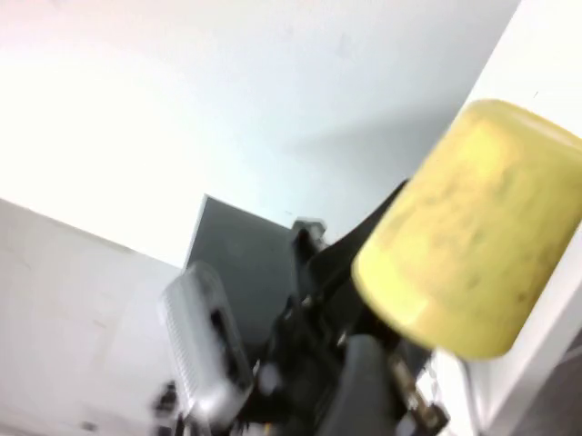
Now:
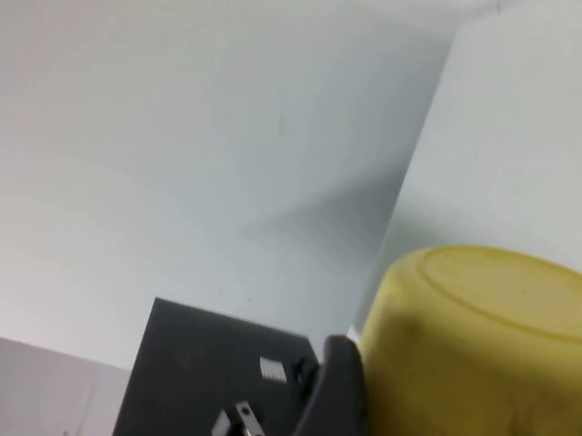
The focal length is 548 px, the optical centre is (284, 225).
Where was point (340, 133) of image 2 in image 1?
[401, 56]
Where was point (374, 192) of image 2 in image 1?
[428, 118]
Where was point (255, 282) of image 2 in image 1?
[301, 198]
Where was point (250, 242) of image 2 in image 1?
[300, 158]
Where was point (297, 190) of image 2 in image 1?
[352, 110]
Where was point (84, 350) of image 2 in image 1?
[137, 245]
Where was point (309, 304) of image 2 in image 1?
[351, 224]
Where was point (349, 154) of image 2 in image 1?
[408, 78]
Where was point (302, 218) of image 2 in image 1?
[353, 139]
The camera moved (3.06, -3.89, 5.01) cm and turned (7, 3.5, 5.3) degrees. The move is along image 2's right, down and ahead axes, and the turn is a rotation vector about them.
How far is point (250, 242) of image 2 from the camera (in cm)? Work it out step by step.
Same point in image 1: (300, 158)
Lens distortion: small
Corrected for the turn = (300, 158) rotated by (-7, -3.5, -5.3) degrees = (263, 226)
Parallax in y = 226 − 242 = -16 px
Pixels from centre = 226 − 225 = 1 px
Depth = (focal length × move down − pixels from centre × move ahead) ÷ parallax = (548 × (-3.89) − 1 × 5.01) ÷ (-16) = (-2131.72 − 5.01) ÷ (-16) = -2136.73 ÷ (-16) = 133.5 cm
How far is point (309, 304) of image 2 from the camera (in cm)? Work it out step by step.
Same point in image 1: (351, 224)
Lens distortion: small
Corrected for the turn = (351, 224) rotated by (-7, -3.5, -5.3) degrees = (320, 286)
Parallax in y = 286 − 304 = -18 px
Pixels from centre = 286 − 225 = 61 px
Depth = (focal length × move down − pixels from centre × move ahead) ÷ parallax = (548 × (-3.89) − 61 × 5.01) ÷ (-18) = (-2131.72 − 305.61) ÷ (-18) = -2437.33 ÷ (-18) = 135.4 cm
